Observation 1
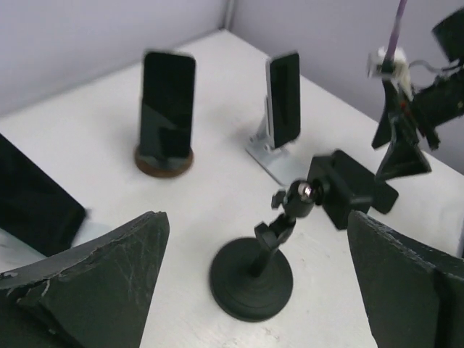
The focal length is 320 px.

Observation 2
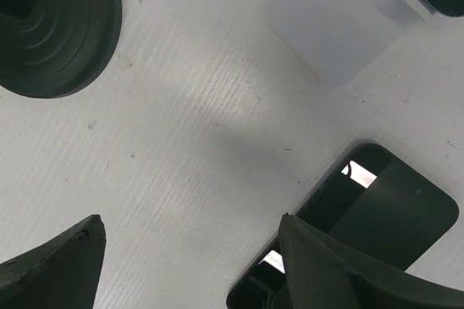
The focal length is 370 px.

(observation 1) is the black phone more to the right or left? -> left
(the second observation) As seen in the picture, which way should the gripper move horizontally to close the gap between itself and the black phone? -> right
